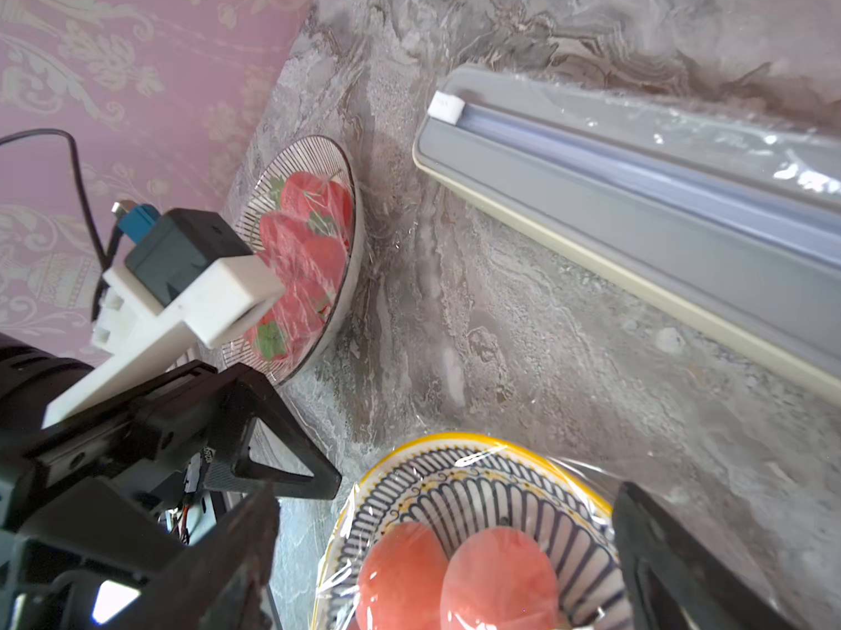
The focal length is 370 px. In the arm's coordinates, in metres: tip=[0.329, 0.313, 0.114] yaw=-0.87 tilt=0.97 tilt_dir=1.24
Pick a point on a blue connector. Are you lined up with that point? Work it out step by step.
Blue connector: at (137, 228)
Where the gripper would land if lowered vertically: (546, 479)
Gap right in the picture ≈ -0.116 m
Gap up in the picture ≈ 0.087 m
Picture right, in the arm's axes = (cos(yaw), sin(yaw)) = (cos(-0.87), sin(-0.87)) = (0.645, -0.764)
Picture up, in the arm's axes = (-sin(yaw), cos(yaw)) = (0.764, 0.645)
Move = gap right · picture right + gap up · picture up = -0.116 · (0.645, -0.764) + 0.087 · (0.764, 0.645) = (-0.008, 0.145) m
Target = tip + move = (0.329, 0.313) + (-0.008, 0.145) = (0.321, 0.458) m
Distance to move = √((-0.008)² + 0.145²) = 0.145 m
Lined up (within 0.02 m)? 0.145 ≥ 0.02, so no
